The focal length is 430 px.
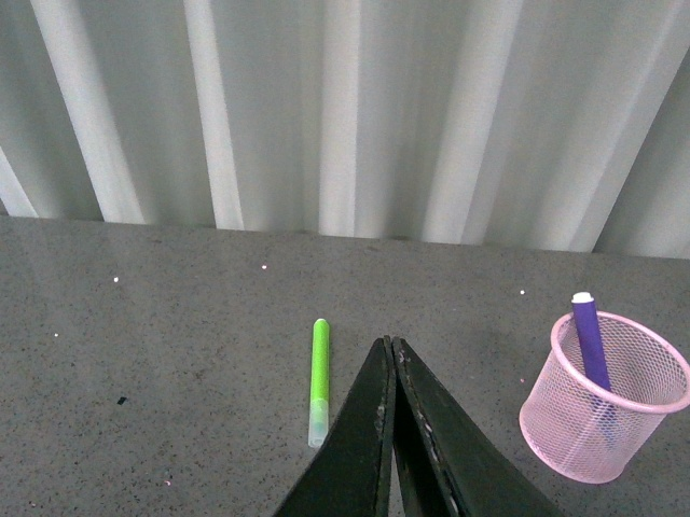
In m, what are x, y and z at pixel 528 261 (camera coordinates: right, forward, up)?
(0.248, 0.579, 0.005)

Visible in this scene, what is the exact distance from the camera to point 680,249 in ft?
1.97

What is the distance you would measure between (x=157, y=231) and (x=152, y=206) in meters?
0.04

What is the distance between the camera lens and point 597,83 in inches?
19.20

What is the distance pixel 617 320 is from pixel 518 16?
31.0 centimetres

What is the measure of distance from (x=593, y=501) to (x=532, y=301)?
0.24 metres

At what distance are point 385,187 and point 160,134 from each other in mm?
304

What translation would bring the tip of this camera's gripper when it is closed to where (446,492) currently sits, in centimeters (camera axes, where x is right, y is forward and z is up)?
(0.5, -4.2, -1.0)

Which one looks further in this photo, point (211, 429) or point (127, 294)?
point (127, 294)

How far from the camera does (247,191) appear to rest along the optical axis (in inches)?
22.19

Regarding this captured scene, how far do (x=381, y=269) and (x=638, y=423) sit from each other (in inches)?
12.47

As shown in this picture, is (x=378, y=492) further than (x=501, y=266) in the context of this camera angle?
No

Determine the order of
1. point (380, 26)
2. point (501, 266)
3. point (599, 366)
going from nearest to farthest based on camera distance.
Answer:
point (599, 366), point (380, 26), point (501, 266)

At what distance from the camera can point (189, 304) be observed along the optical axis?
0.47 metres

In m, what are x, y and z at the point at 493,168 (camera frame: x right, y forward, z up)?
(0.187, 0.541, 0.121)

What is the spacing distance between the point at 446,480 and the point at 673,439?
416 mm

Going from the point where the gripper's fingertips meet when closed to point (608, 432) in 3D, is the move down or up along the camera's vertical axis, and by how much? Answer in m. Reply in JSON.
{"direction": "down", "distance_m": 0.092}

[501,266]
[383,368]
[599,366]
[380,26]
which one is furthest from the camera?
[501,266]

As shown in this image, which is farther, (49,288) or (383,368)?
(49,288)

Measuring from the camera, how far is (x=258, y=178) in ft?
1.85

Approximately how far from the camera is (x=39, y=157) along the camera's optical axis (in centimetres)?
56.8

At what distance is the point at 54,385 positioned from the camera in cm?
37.0

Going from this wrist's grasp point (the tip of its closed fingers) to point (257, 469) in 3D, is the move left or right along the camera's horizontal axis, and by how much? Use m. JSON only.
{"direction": "left", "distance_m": 0.074}

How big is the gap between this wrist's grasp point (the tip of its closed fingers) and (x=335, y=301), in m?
0.38

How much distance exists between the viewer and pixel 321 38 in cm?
47.2

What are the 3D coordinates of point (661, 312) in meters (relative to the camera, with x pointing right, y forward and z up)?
(0.374, 0.504, -0.057)

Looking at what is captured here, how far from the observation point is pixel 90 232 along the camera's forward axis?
0.57m
